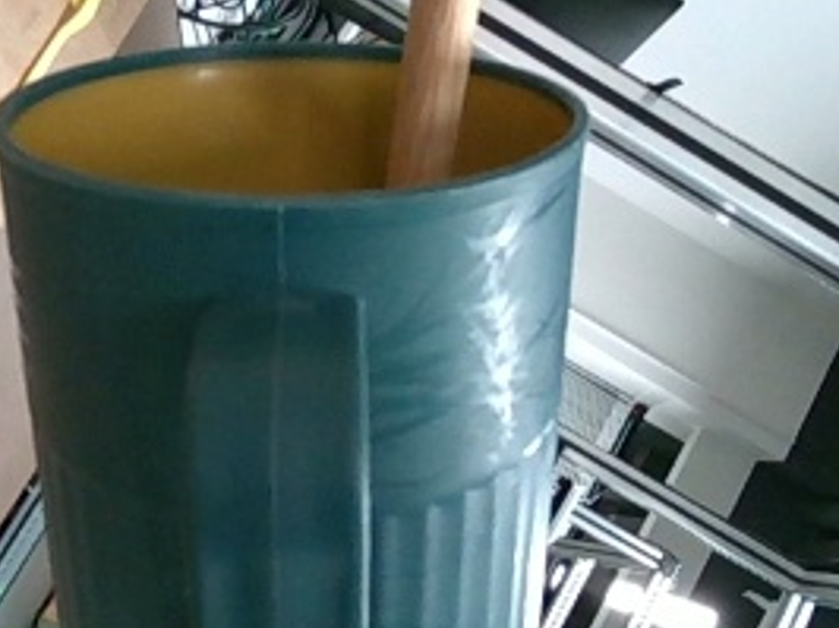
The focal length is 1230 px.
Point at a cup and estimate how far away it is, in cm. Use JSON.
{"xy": [291, 430], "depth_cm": 12.5}
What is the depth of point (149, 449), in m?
0.152
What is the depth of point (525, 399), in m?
0.162
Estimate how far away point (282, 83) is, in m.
0.211
